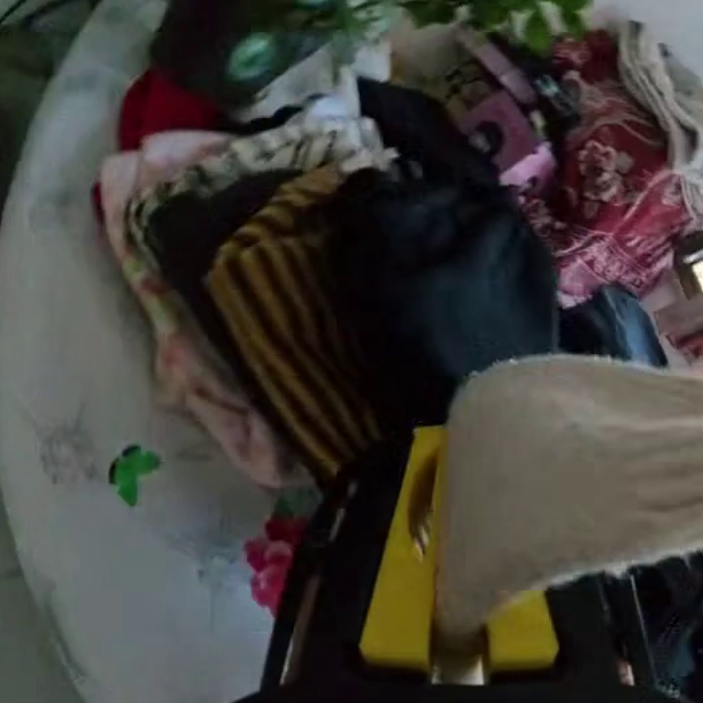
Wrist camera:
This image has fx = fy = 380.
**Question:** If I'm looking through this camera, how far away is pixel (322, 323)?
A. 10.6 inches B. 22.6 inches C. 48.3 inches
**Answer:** A. 10.6 inches

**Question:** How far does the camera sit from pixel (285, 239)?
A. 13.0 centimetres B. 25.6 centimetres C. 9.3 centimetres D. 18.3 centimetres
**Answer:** B. 25.6 centimetres

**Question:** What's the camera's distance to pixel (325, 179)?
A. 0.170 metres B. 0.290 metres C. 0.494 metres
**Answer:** B. 0.290 metres

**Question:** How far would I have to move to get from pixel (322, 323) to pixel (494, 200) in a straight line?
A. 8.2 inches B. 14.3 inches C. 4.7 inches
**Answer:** A. 8.2 inches

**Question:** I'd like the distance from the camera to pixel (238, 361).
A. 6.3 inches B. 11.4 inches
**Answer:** B. 11.4 inches

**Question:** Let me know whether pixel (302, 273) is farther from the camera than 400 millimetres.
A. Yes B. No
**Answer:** B. No

